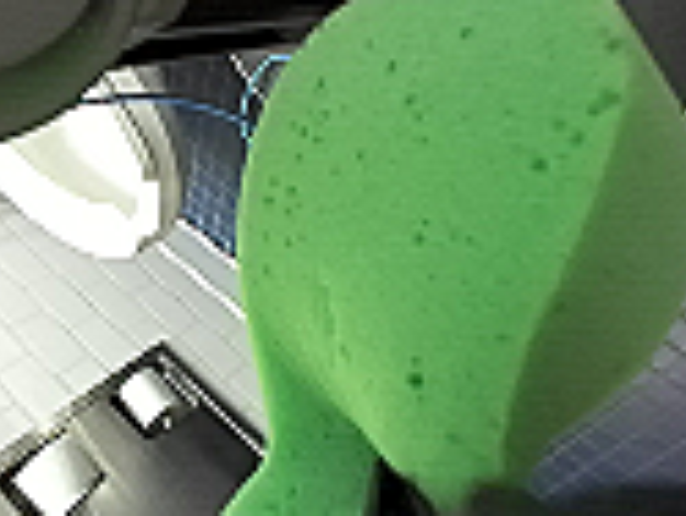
Question: How much more distant from the viewpoint is the surface at (90, 376) than the surface at (13, 35), in centimetres?
Answer: 92.1 cm.

Question: How much more distant from the viewpoint is the surface at (238, 370) than the surface at (551, 469), in centimetres?
Answer: 18.6 cm.

Question: How much more distant from the viewpoint is the surface at (205, 299) than the surface at (68, 474), in centimetres?
Answer: 33.3 cm.

Question: What's the depth to the surface at (145, 485), in centimetres?
Answer: 91.5 cm.

Question: Between the surface at (145, 485) and the surface at (238, 370), what's the distance, in centimetres?
Answer: 29.7 cm.

